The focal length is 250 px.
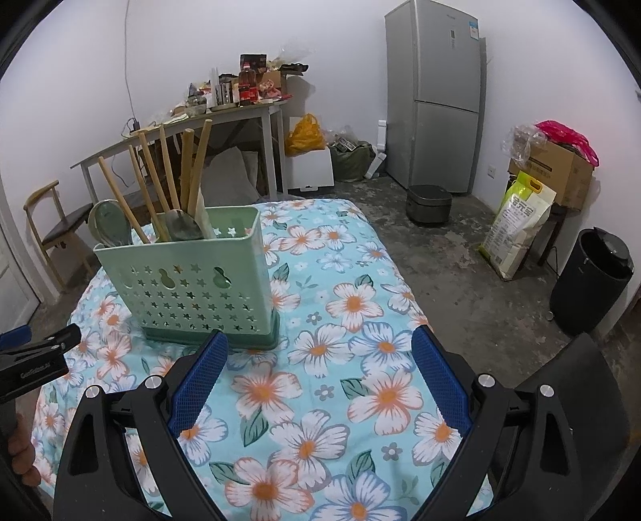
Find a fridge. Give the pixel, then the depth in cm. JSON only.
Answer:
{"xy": [433, 95], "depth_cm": 130.9}

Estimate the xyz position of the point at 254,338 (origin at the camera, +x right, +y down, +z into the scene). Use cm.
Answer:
(-6.8, 8.0, 25.5)

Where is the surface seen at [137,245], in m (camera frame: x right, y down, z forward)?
(-0.159, -0.017, 0.176)

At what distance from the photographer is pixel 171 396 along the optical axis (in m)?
0.063

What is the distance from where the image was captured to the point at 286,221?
437 millimetres

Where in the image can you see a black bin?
(592, 289)

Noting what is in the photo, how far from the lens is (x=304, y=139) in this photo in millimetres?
1729

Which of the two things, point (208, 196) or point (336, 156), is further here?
point (336, 156)

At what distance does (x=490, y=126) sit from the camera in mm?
1394

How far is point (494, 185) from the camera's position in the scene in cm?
154.9

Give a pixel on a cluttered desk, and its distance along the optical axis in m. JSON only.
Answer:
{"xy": [224, 116], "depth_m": 0.818}

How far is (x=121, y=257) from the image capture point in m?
0.182

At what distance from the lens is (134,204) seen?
1138 mm

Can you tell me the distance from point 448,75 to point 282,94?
4.150 ft

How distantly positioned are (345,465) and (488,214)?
203.2 cm

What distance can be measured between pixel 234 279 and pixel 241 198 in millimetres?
1468

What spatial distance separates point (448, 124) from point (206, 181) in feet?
5.773

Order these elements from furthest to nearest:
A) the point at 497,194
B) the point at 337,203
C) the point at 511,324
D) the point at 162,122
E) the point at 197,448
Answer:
the point at 497,194, the point at 162,122, the point at 511,324, the point at 337,203, the point at 197,448

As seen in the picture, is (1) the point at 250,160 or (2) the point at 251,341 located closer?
(2) the point at 251,341

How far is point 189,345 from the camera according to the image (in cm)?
25.3
